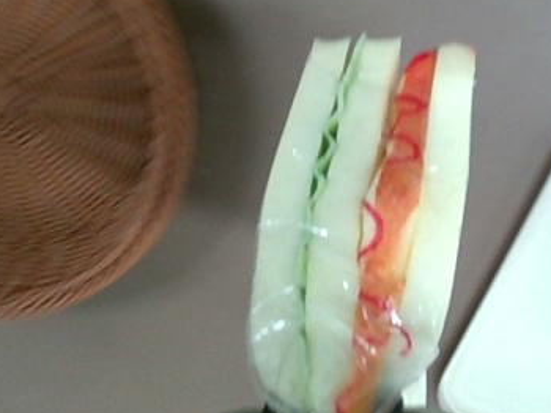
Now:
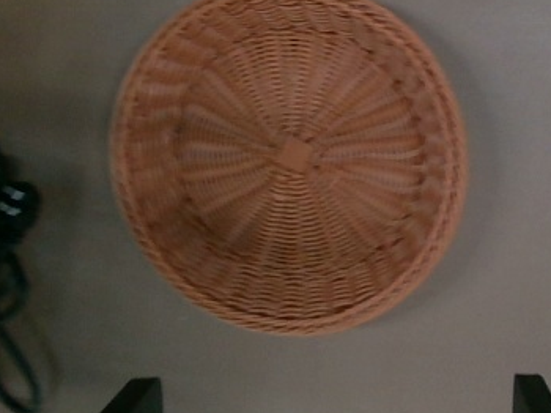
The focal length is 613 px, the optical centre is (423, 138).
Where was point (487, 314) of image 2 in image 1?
[207, 322]
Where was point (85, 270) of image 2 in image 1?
out of view
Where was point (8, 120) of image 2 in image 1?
out of view
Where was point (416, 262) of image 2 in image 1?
[107, 260]
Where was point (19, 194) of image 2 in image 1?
out of view
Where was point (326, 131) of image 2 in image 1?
[37, 76]
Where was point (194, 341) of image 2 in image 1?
out of view
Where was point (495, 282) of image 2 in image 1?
[222, 290]
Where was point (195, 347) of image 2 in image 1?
out of view
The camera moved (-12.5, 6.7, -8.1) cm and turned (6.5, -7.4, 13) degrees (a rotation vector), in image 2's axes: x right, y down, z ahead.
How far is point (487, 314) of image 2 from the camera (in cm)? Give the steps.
In image 1: (207, 322)
Lens distortion: small
Corrected for the turn = (207, 322) rotated by (-6.5, 7.4, -13) degrees = (339, 429)
Shift in x = 339 - 487 = -148 px
Pixels from centre = 339 - 423 = -84 px
Depth = (focal length * move right - pixels from centre * move ahead) / shift = (613 * (-12.5) - (-84) * (-8.1)) / (-148) = (-7662.5 - 680.4) / (-148) = -8342.9 / (-148) = 56.4 cm
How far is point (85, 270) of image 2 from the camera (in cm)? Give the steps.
In image 1: out of view, so can't triangulate
Depth by eye ~ 57.0 cm
